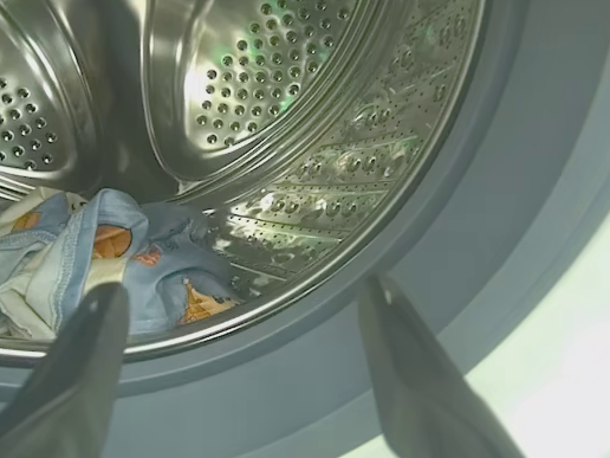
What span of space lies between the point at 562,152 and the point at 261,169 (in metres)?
0.326

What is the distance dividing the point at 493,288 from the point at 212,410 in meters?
0.115

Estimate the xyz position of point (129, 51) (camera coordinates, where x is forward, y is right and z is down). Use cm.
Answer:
(42.6, -13.3, -13.4)

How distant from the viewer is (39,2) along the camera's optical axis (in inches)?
15.36

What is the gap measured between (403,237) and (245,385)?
0.086 meters

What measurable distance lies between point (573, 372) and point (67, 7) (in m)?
0.382

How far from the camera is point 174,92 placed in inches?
17.73

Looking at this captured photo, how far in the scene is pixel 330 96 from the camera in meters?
0.446

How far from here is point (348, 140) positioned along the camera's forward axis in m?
0.436

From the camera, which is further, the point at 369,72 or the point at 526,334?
the point at 369,72

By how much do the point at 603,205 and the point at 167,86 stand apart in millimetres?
346

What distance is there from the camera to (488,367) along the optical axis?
0.755ft

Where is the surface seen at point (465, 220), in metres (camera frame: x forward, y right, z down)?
(0.200, 0.053, -0.003)

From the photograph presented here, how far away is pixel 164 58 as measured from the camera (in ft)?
1.426

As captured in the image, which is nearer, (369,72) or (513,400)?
(513,400)

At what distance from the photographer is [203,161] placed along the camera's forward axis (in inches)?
18.84

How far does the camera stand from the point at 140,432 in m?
0.229

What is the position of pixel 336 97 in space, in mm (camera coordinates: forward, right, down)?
(444, 23, -100)

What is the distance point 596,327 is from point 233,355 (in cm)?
14.0

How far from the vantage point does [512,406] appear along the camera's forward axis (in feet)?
0.818

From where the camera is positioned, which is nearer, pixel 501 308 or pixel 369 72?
pixel 501 308
